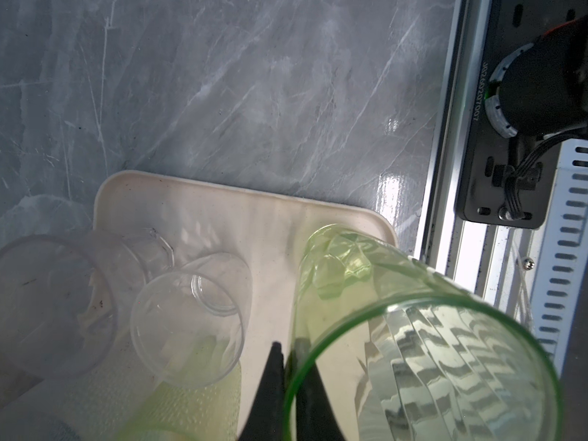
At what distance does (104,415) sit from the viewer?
0.155 metres

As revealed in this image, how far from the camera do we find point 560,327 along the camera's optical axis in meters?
0.234

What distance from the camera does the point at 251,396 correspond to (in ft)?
0.811

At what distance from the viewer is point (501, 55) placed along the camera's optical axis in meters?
0.198

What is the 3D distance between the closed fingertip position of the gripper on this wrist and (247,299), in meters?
0.145

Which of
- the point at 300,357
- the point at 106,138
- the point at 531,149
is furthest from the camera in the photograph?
the point at 106,138

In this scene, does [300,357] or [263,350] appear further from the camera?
[263,350]

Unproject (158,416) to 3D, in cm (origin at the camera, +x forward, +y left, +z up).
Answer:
(14.7, 8.0, -10.8)

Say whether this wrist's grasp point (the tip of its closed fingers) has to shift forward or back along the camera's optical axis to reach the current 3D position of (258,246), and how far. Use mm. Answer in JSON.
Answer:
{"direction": "forward", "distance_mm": 133}

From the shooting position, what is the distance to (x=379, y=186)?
222mm

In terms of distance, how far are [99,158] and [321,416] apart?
0.268 meters

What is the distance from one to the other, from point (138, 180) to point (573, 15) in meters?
0.378

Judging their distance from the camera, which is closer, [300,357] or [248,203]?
[300,357]

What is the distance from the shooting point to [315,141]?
21.9 centimetres

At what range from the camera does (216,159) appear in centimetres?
22.3

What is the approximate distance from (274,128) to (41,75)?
0.711 ft

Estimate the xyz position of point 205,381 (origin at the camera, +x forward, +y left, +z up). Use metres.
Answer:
(0.159, 0.057, -0.096)

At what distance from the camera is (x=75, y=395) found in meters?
0.152

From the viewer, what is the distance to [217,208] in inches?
8.85

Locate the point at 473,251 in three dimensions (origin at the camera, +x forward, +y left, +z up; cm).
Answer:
(22.9, -16.4, -2.6)

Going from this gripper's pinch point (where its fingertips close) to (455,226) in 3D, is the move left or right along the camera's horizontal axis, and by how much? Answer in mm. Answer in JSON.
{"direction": "right", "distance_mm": 149}

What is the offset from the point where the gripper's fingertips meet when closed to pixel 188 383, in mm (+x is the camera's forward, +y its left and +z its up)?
(63, 65, -47)

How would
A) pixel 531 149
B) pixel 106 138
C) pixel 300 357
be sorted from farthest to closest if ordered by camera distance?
pixel 106 138 → pixel 531 149 → pixel 300 357

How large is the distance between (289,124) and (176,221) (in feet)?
0.431

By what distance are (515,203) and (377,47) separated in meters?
0.170

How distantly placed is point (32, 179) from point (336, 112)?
11.43 inches

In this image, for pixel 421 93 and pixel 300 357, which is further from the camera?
pixel 421 93
